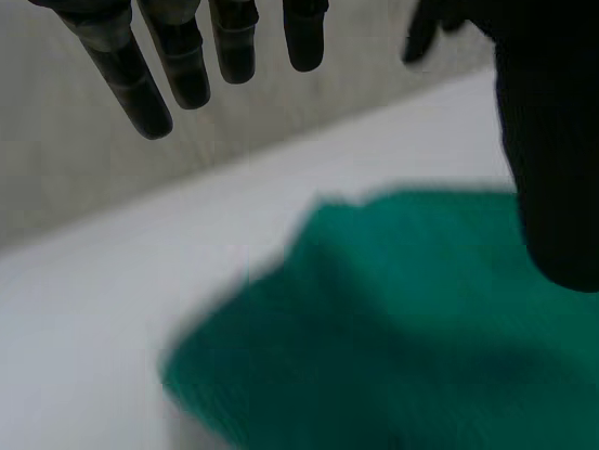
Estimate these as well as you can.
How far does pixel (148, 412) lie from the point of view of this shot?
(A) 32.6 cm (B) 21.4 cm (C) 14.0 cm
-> A
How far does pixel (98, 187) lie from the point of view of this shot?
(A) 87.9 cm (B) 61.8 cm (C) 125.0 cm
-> B
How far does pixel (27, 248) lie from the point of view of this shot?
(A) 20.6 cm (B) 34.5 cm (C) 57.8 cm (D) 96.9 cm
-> C
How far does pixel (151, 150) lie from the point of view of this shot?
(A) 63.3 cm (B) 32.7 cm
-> A
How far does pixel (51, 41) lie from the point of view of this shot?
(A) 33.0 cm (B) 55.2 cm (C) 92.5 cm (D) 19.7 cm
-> B
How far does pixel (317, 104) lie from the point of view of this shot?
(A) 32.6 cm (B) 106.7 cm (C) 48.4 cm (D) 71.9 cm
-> D
